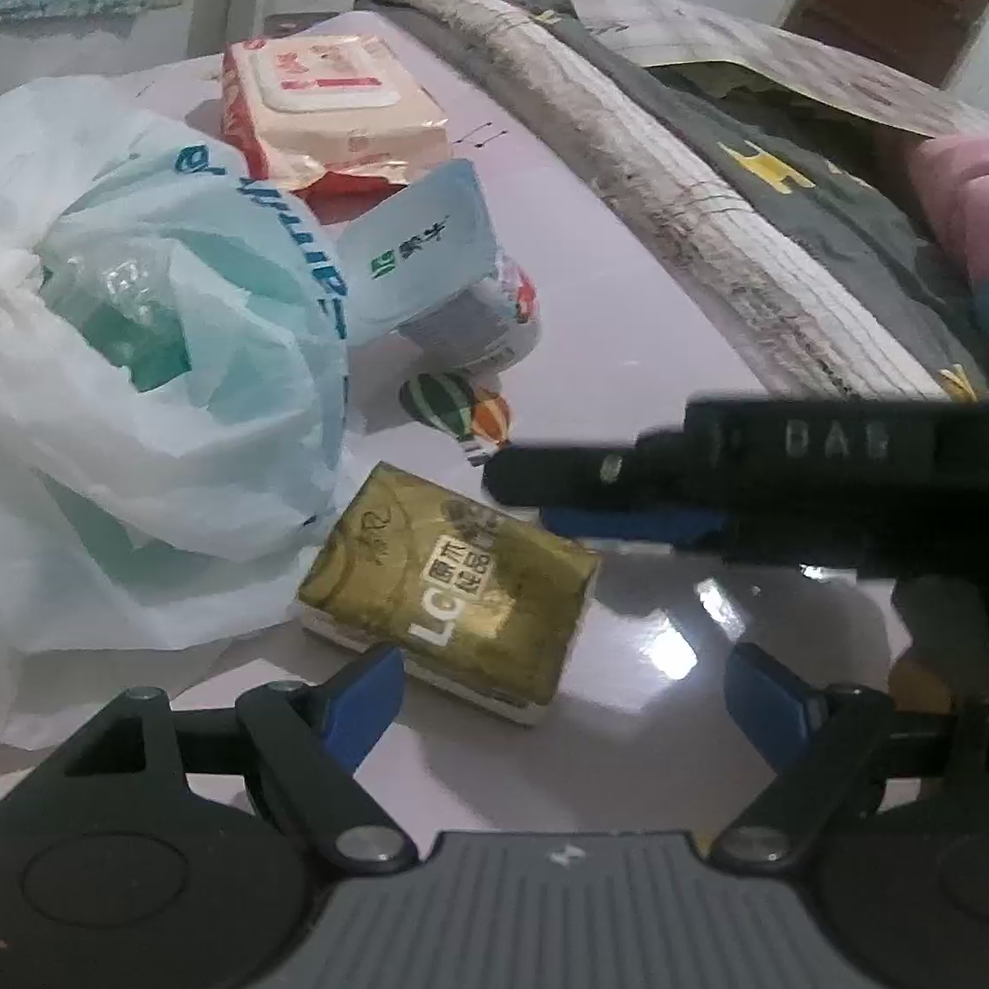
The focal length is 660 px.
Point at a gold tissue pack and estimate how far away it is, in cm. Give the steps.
Pixel: (449, 592)
Endpoints: (329, 537), (573, 645)
Size in the image = √((573 − 329)² + (645 − 537)²) = 267 px
Real size ≈ 7.4 cm
Depth = focal length × real size / size in the image = 660 × 7.4 / 267 = 18.3 cm
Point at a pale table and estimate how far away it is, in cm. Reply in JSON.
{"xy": [629, 325], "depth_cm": 30.1}
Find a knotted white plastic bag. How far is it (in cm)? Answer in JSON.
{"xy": [78, 395], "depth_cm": 11.1}
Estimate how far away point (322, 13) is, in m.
1.152
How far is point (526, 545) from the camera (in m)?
0.185
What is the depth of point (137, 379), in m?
0.128
